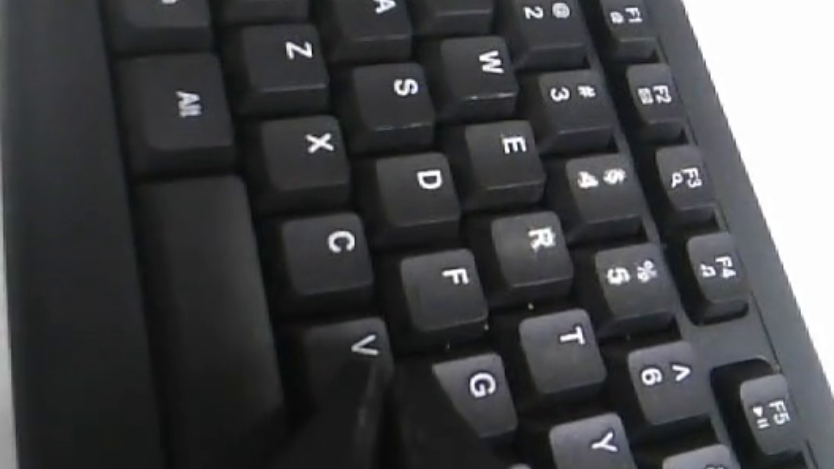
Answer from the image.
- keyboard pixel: [409, 195]
